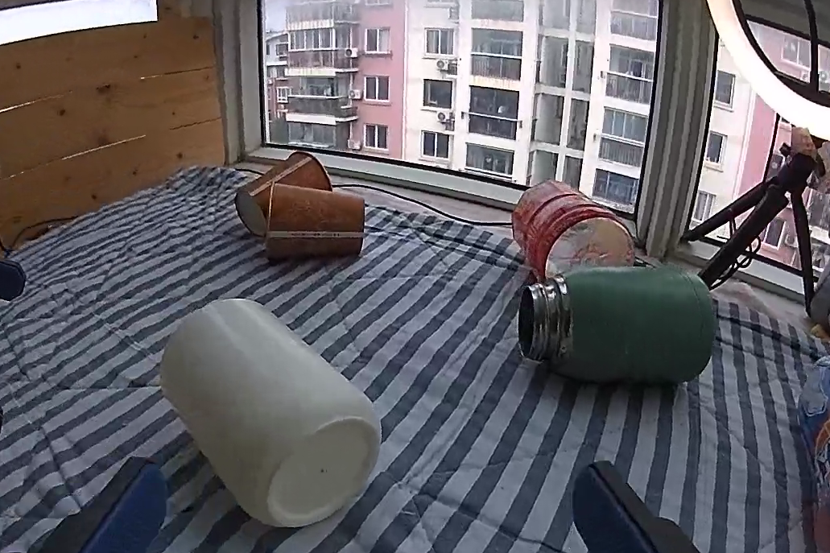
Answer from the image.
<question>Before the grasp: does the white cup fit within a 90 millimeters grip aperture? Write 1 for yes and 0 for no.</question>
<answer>1</answer>
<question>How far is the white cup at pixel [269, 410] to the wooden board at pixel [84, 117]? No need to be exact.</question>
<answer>Around 628 millimeters.</answer>
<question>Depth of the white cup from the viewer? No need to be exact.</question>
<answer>Depth: 187 millimeters.</answer>
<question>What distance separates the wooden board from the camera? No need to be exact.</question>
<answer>That's 582 millimeters.</answer>
